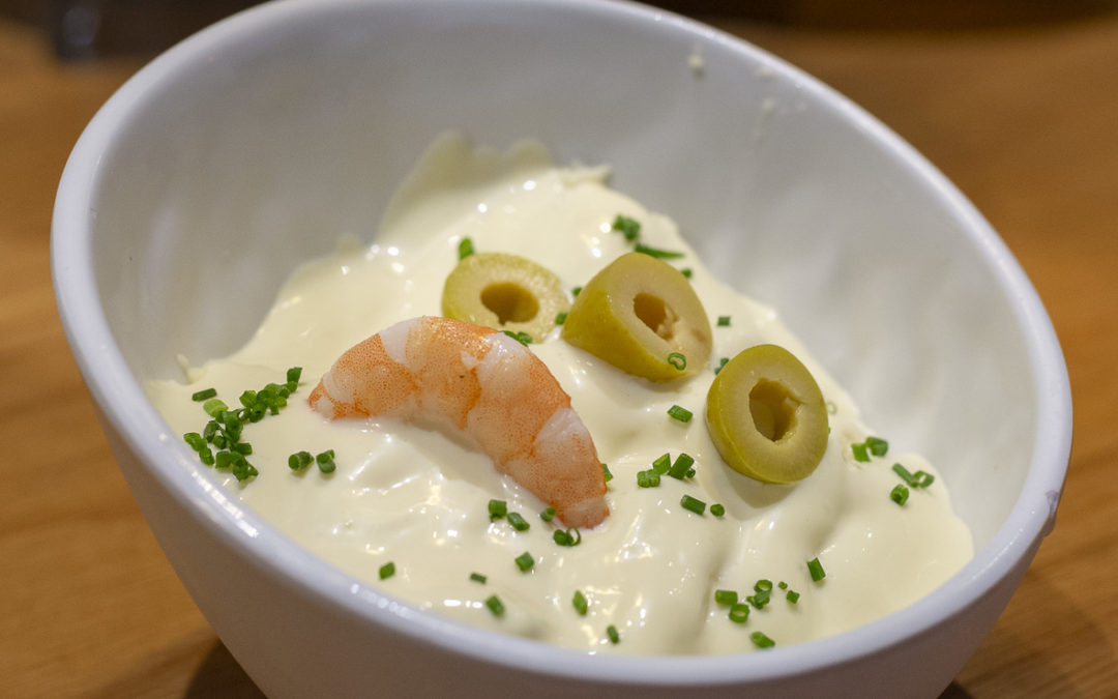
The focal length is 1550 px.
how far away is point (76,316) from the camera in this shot 7.2 inches
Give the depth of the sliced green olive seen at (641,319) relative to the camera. 9.0 inches
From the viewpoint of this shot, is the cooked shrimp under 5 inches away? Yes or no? no
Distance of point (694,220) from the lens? 10.7 inches
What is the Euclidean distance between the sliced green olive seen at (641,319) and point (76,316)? 3.2 inches
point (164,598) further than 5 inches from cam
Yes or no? yes
